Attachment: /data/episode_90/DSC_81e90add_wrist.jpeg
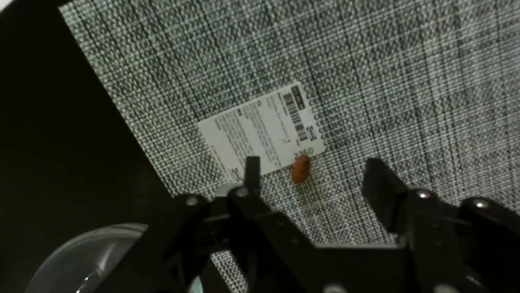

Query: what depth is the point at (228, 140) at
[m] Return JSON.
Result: {"result_m": 0.180}
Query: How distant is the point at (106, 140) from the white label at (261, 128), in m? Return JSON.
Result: {"result_m": 0.088}
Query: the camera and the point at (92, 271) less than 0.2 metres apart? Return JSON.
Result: {"result": true}
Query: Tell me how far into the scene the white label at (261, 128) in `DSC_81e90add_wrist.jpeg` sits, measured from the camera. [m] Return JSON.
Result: {"result_m": 0.178}
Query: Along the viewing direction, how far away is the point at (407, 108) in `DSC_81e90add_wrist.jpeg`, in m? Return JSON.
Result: {"result_m": 0.178}
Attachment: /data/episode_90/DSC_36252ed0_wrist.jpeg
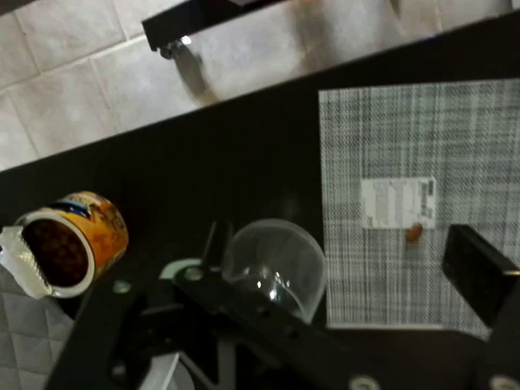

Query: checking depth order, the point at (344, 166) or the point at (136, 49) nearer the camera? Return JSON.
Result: {"result": "point at (344, 166)"}
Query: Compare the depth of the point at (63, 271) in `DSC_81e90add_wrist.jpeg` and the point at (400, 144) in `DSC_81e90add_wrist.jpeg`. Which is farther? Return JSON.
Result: {"result": "point at (400, 144) in `DSC_81e90add_wrist.jpeg`"}
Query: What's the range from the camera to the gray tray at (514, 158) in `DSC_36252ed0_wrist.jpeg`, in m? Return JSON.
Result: {"result_m": 0.314}
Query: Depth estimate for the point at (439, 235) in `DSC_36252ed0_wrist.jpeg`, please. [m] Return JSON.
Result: {"result_m": 0.347}
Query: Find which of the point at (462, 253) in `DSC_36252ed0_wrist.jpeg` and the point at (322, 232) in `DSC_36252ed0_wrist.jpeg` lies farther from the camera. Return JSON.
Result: {"result": "point at (322, 232) in `DSC_36252ed0_wrist.jpeg`"}
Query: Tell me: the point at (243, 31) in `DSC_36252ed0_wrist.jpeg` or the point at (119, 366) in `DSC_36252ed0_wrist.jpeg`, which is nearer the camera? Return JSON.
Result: {"result": "point at (119, 366) in `DSC_36252ed0_wrist.jpeg`"}
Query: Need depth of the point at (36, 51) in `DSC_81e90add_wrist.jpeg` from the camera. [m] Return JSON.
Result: {"result_m": 0.155}
